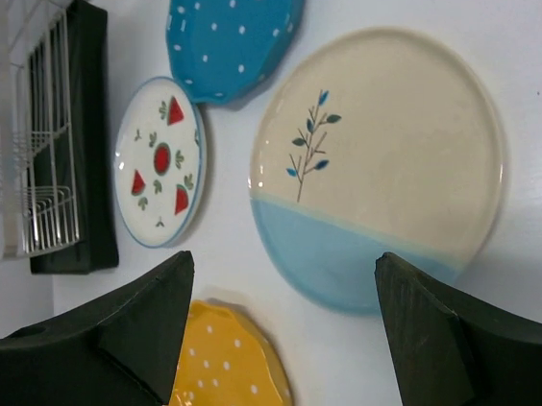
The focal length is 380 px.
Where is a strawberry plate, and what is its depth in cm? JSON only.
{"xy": [160, 159], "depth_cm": 46.7}
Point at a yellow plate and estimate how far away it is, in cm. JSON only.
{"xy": [232, 385], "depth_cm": 37.0}
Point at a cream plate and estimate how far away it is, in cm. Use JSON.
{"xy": [377, 157], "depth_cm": 26.8}
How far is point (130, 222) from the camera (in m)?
0.500
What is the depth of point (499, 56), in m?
0.219
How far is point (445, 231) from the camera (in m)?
0.236
